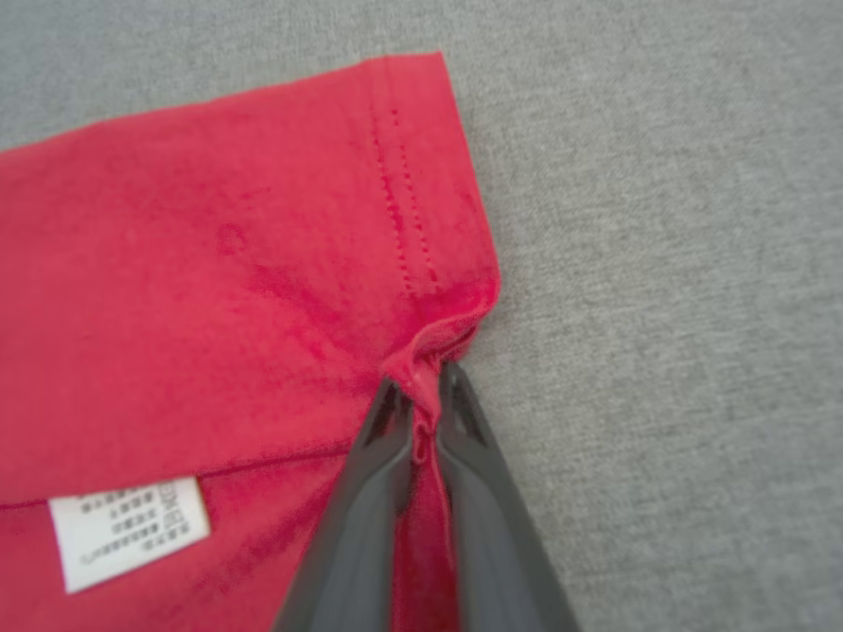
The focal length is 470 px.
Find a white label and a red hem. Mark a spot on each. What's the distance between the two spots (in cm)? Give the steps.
White label: at (128, 530), depth ≈ 9.0 cm
Red hem: at (421, 388), depth ≈ 8.7 cm
Gap in the image plane ≈ 6.4 cm
Depth gap = 9.0 - 8.7 = 0.3 cm
Straight-line distance = sqrt(gap in the image plane^2 + depth gap^2) = sqrt(6.4^2 + 0.3^2) = 6.4 cm
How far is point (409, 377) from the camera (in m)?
0.088
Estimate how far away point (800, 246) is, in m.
0.095
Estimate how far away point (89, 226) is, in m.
0.106
